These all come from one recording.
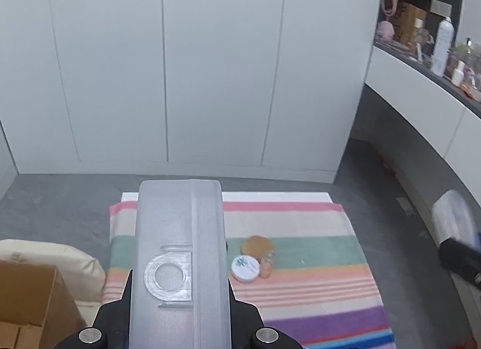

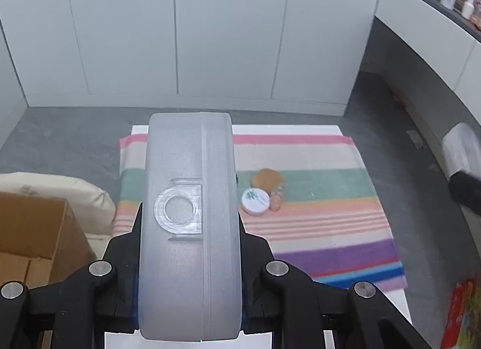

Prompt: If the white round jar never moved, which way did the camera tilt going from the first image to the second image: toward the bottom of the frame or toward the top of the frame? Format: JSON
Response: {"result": "toward the bottom of the frame"}

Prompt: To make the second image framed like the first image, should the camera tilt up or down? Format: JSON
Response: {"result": "up"}

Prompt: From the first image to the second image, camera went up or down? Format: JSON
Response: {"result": "down"}

